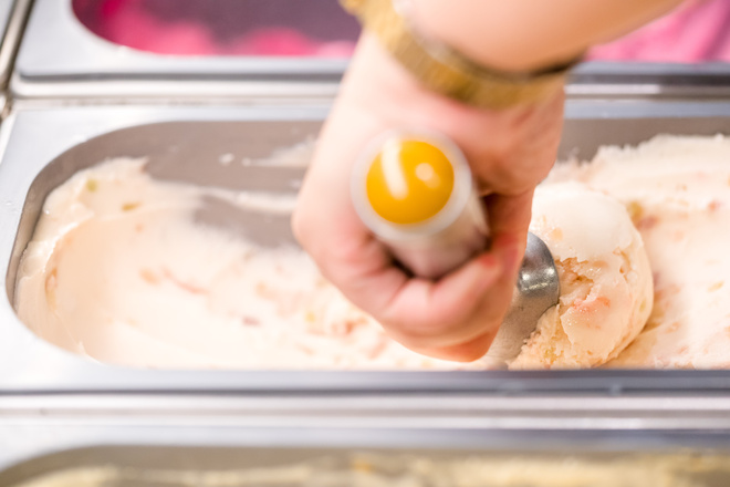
(1) Would the metal ice cream scoop at (445,224) go between two walls 5 cm apart? True or false?
Solution: True
(2) Looking at this photo, what's the depth of the metal ice cream scoop at (445,224) (cm)?
Solution: 33.3
